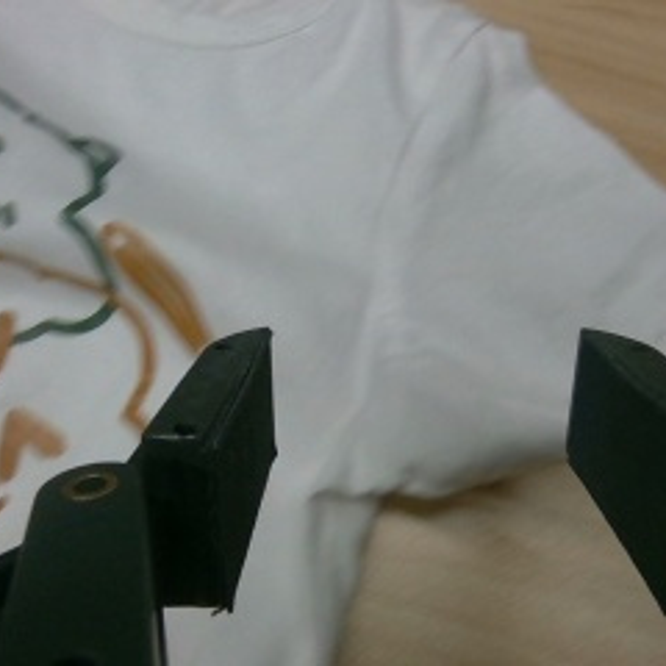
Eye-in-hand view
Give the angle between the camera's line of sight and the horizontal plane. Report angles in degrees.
64
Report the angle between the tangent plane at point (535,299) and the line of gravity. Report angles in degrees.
90
